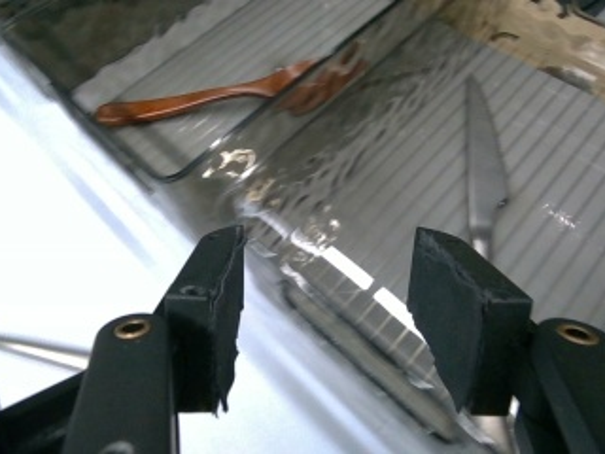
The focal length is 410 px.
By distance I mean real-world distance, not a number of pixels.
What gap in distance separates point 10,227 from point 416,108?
27.1cm

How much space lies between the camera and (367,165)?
253 millimetres

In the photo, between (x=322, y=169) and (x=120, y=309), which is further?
(x=322, y=169)

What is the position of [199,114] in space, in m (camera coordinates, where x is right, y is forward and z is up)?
(-0.070, 0.277, 0.077)

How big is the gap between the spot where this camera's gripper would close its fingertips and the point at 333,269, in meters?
0.115

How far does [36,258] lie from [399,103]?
0.808ft

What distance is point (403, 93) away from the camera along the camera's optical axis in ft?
0.896

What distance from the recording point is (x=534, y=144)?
252 mm

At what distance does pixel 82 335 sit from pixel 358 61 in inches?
8.09

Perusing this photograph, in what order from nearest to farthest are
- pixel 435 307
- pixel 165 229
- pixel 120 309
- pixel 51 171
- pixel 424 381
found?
pixel 435 307, pixel 424 381, pixel 120 309, pixel 165 229, pixel 51 171

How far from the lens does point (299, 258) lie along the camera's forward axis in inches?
9.05

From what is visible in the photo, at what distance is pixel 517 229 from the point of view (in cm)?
22.5

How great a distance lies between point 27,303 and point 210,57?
0.677 feet

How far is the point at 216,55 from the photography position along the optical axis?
30.5cm

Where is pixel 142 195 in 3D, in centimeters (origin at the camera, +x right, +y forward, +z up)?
(-10.0, 25.3, 2.0)

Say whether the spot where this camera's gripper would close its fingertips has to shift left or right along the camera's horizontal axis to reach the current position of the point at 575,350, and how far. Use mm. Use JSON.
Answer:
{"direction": "right", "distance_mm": 36}

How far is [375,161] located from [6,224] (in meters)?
0.235

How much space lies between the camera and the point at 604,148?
24.6cm

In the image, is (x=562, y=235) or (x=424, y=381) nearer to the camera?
(x=424, y=381)

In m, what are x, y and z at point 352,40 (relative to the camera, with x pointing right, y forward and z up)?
(0.023, 0.194, 0.088)

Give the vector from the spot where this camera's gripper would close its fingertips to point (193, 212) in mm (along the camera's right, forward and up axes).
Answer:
(-56, 80, 13)

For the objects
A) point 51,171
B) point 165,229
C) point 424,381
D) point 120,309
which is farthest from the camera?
point 51,171

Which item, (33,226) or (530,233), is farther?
(33,226)

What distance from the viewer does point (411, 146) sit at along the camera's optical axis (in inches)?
10.14

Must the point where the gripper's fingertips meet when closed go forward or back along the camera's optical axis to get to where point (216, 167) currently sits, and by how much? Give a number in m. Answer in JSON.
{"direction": "forward", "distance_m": 0.057}

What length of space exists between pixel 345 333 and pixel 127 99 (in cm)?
22.3

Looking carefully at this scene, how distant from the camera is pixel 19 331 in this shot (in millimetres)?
220
